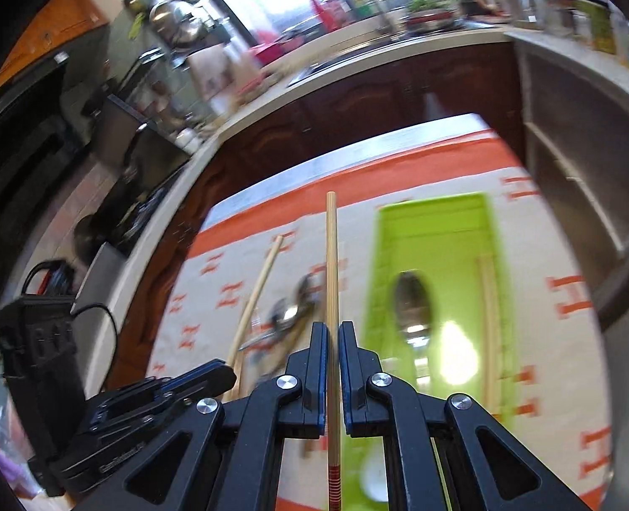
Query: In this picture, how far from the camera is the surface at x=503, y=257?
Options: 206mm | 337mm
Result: 206mm
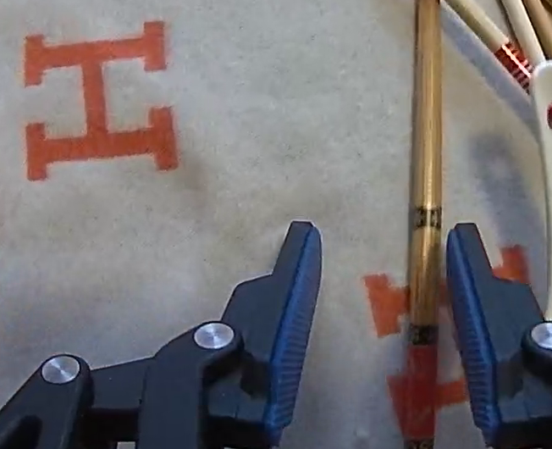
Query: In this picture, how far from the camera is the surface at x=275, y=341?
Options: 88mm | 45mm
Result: 88mm
